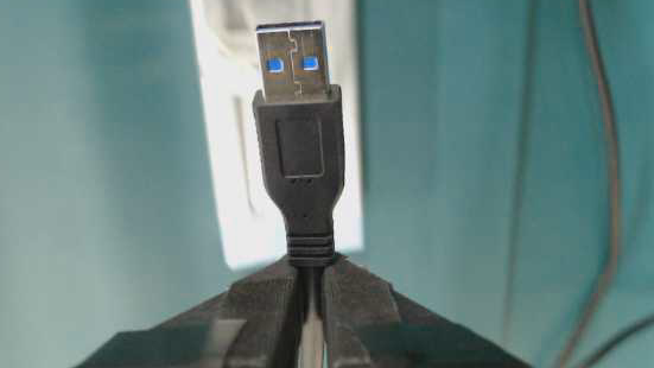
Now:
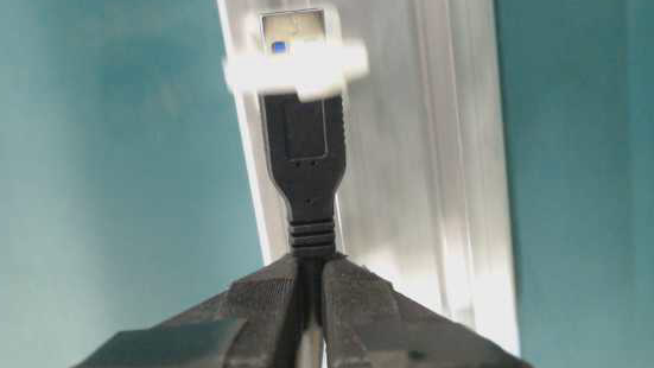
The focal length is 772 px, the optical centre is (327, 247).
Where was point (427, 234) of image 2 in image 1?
hidden
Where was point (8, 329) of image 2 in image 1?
[37, 190]
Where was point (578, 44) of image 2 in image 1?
[399, 27]
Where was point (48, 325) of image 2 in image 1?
[62, 189]
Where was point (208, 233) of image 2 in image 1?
[167, 134]
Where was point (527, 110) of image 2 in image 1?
[367, 66]
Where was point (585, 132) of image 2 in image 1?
[402, 81]
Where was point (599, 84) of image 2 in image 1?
[411, 52]
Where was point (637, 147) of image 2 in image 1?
[433, 91]
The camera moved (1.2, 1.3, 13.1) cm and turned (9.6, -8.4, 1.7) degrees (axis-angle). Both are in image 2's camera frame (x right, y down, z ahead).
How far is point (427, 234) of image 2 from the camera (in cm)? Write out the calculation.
Match in image 1: hidden, so can't triangulate
Depth by eye: about 19.6 cm
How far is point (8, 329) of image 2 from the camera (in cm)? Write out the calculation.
Match in image 1: (37, 190)
Lens distortion: small
Without the rotation = (37, 190) rotated by (-9.6, 8.4, -1.7) degrees = (160, 326)
Shift in x = 160 - 8 = 152 px
Pixels from centre = 160 - 327 = -167 px
Depth = (focal length * move right - pixels from centre * move ahead) / shift = (772 * 1.2 - (-167) * 13.1) / 152 = (926.4 - (-2187.7)) / 152 = 3114.1 / 152 = 20.5 cm
